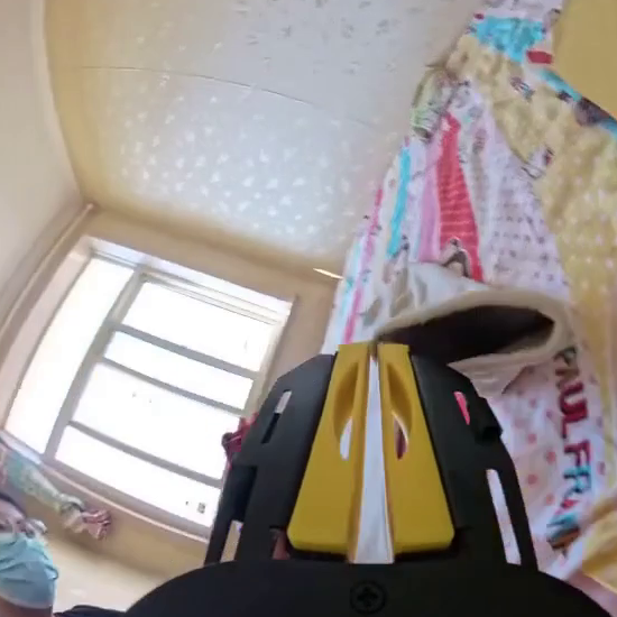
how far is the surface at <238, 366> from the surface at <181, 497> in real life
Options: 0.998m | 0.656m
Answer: 0.998m
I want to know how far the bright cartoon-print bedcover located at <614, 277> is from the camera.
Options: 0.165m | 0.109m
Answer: 0.165m
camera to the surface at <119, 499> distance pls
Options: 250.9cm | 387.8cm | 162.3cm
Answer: 162.3cm
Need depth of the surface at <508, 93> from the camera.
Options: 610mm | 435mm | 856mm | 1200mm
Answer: 435mm
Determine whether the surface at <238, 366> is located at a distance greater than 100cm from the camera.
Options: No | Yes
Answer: Yes
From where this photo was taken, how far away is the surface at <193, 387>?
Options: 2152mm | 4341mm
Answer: 2152mm
